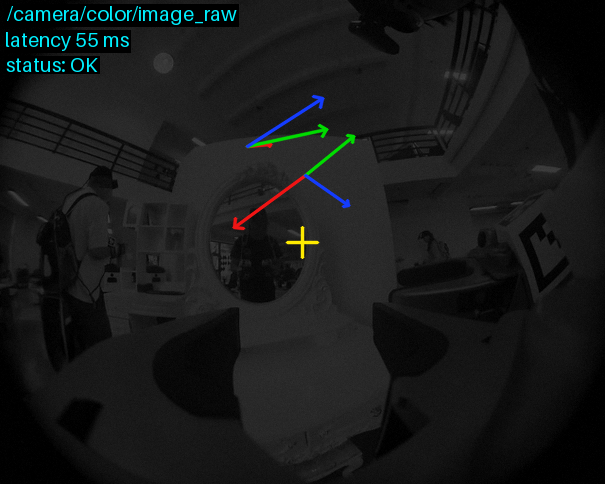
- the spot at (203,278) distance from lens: 1.6 feet
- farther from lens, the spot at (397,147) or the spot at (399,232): the spot at (399,232)
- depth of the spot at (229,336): 0.2 feet
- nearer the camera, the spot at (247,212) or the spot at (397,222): the spot at (247,212)
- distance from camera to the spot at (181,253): 4.6 feet
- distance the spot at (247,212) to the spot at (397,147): 11.4 feet
